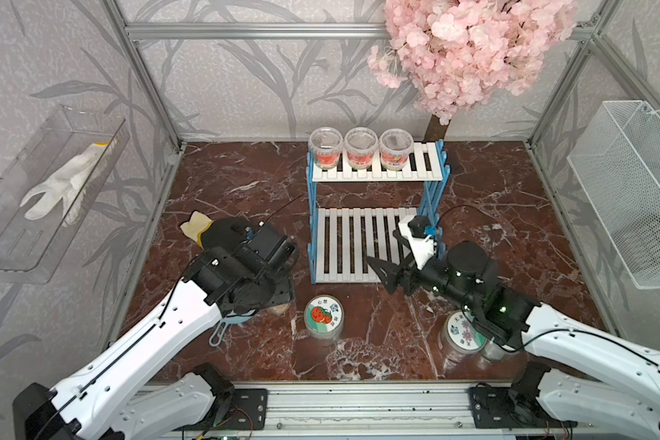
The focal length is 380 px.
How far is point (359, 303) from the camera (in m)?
0.895
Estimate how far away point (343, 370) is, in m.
0.800
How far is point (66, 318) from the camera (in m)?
0.791
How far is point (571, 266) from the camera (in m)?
0.950
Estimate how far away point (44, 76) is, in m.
0.733
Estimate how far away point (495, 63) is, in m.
0.733
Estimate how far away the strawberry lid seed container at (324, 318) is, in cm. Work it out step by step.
Endpoints: (303, 318), (344, 318)
True span ≈ 8.7 cm
Span in pixels = 344 - 303 = 41 px
Depth = focal length · true span / span in pixels = 380 · 8.7 / 41 = 80.6 cm
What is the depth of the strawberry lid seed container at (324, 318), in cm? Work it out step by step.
Endpoints: (324, 293), (324, 342)
True span ≈ 9.8 cm
Span in pixels = 342 - 293 = 49 px
Depth = focal length · true span / span in pixels = 380 · 9.8 / 49 = 76.0 cm
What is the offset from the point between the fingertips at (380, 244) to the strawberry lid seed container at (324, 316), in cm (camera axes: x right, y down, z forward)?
-11.4, 15.9, 4.0
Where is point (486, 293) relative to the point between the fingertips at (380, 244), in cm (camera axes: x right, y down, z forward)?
14.1, 4.2, -17.5
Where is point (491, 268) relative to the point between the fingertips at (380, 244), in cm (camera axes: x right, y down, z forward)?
14.5, 0.0, -18.6
